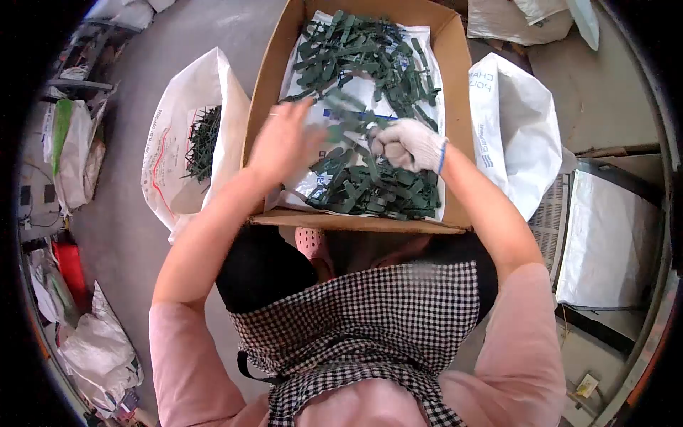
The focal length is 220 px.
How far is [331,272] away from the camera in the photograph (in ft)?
2.35

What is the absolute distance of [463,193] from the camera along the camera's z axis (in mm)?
287

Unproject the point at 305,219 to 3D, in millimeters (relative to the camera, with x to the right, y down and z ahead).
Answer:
(-87, -2, 402)

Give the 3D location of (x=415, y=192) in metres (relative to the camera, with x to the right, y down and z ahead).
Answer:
(0.155, -0.069, 0.522)

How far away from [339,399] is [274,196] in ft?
1.43

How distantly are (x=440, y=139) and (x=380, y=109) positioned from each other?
355mm

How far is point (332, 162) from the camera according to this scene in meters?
0.55

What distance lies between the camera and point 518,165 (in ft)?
1.34

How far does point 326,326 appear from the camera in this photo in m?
0.39

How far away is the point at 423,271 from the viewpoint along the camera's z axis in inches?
15.14

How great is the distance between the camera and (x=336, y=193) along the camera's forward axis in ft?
1.80

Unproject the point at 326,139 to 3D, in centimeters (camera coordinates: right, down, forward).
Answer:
(-6.7, -21.3, 54.8)

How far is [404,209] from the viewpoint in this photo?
1.716 ft

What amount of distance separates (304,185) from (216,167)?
0.24m

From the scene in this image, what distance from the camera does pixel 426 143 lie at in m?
0.30
